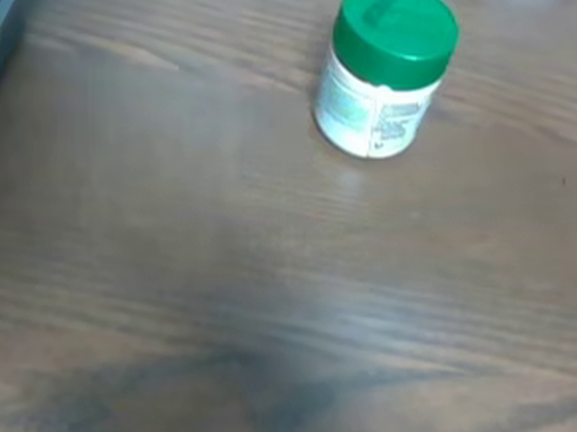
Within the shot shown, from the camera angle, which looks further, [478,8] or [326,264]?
[478,8]

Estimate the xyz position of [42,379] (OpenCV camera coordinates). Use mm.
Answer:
(-107, 72, 294)

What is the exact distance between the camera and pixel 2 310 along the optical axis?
31.0 cm

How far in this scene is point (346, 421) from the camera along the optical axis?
0.30m

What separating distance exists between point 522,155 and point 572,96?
86 millimetres

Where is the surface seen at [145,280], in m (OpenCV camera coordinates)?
(-0.069, 0.032, 0.329)

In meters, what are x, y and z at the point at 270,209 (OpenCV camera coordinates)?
(-0.009, -0.003, 0.365)

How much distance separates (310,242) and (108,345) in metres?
0.12

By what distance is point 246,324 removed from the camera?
324 mm

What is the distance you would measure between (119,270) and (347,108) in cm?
15.2

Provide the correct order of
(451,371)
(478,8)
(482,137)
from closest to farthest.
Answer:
(451,371), (482,137), (478,8)

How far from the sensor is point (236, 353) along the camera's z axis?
314mm

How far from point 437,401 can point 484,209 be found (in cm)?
13.3

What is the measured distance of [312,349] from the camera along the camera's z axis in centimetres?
32.1

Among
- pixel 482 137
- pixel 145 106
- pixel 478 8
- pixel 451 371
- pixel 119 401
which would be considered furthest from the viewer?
pixel 478 8

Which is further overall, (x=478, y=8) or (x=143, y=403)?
(x=478, y=8)

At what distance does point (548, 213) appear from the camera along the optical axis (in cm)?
39.8

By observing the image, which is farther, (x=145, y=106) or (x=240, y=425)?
(x=145, y=106)

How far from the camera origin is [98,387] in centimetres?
29.6

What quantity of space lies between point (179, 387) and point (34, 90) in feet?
0.63

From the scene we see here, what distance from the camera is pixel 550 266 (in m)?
0.37

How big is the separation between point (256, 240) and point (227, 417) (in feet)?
0.32

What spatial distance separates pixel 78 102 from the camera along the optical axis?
1.265ft
